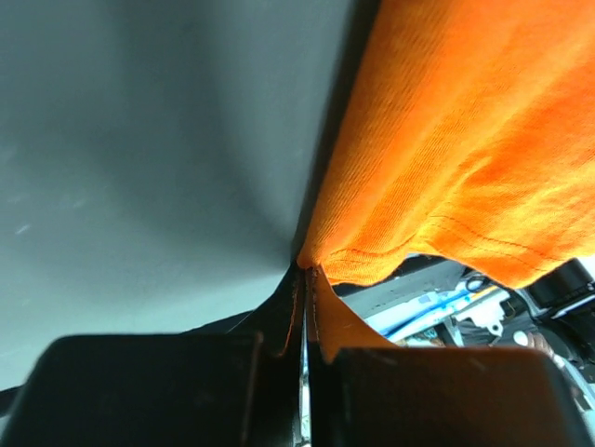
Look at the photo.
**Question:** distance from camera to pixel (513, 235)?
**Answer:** 16.2 cm

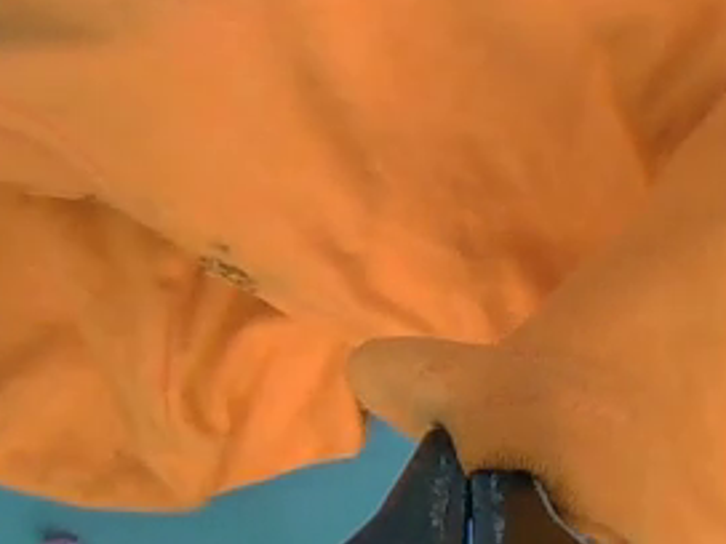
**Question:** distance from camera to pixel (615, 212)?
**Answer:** 24.2 cm

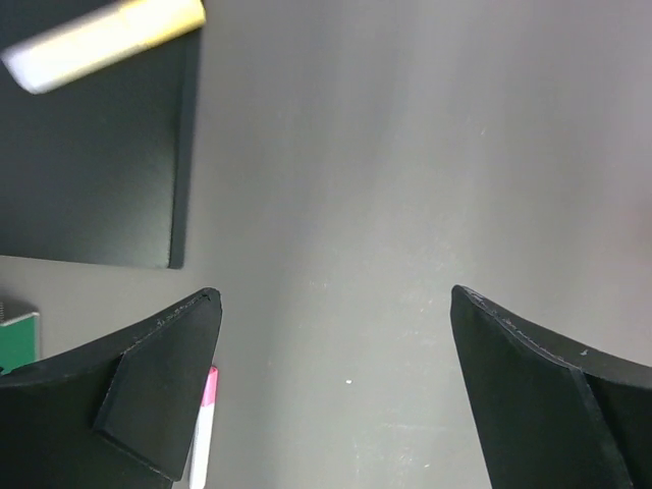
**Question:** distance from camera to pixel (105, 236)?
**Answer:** 28.2 cm

